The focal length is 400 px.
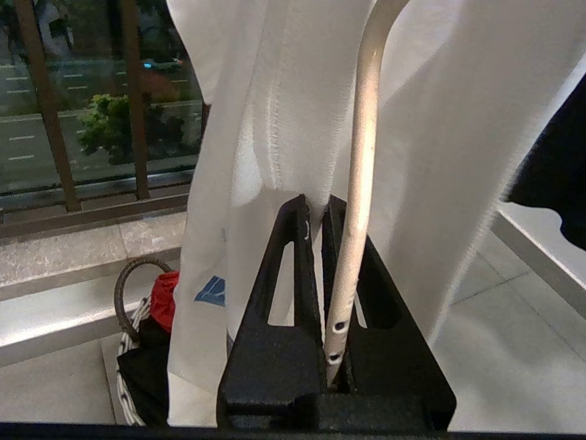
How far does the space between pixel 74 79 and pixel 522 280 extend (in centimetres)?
142.5

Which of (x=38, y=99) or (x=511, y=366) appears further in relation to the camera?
(x=511, y=366)

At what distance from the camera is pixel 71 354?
879 millimetres

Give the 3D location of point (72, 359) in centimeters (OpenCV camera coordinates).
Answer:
(-50.0, 31.5, 87.3)

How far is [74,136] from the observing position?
27.74 inches

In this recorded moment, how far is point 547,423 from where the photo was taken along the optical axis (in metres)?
1.016

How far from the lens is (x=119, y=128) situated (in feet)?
2.403

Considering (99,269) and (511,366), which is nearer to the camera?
(99,269)

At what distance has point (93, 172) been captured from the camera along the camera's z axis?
0.765 meters

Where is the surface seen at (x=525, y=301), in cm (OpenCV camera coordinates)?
(75.4, 26.5, 130.3)

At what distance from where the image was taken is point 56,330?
0.829m

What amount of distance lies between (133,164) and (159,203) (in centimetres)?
10.9

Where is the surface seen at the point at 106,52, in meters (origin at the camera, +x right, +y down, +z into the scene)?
(-0.308, -0.276, 0.644)

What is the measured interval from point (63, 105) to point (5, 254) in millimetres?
312

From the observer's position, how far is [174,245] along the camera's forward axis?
0.812 metres

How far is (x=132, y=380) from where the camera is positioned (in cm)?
54.4

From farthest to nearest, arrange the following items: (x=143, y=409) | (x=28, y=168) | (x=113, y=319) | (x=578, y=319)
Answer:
(x=578, y=319) > (x=113, y=319) > (x=28, y=168) > (x=143, y=409)

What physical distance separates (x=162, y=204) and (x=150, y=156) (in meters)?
0.110

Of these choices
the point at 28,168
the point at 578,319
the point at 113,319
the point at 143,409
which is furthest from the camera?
the point at 578,319

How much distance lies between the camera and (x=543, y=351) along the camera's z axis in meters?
1.178

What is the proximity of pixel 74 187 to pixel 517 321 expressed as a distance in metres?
1.277

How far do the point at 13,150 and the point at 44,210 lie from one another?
0.466ft

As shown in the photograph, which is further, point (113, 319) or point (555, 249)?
point (555, 249)
